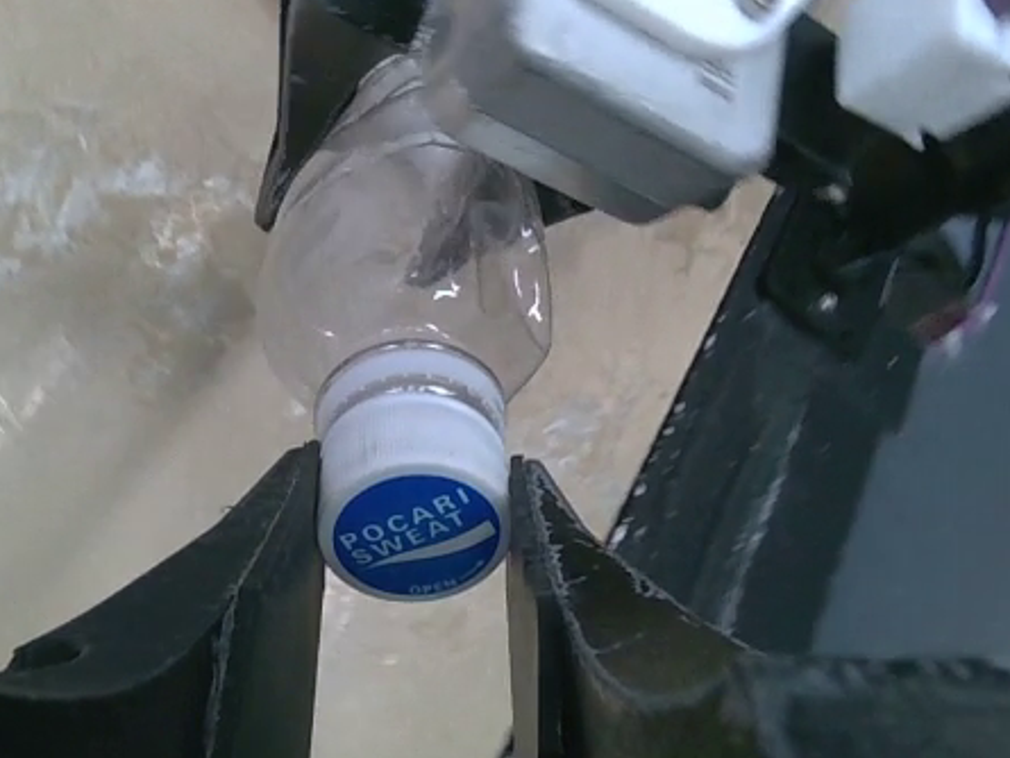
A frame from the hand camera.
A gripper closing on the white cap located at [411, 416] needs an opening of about 3 centimeters.
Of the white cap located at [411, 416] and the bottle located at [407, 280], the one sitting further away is the bottle.
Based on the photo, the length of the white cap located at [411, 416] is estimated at 4 centimeters.
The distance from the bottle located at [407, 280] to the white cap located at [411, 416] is 3 centimeters.
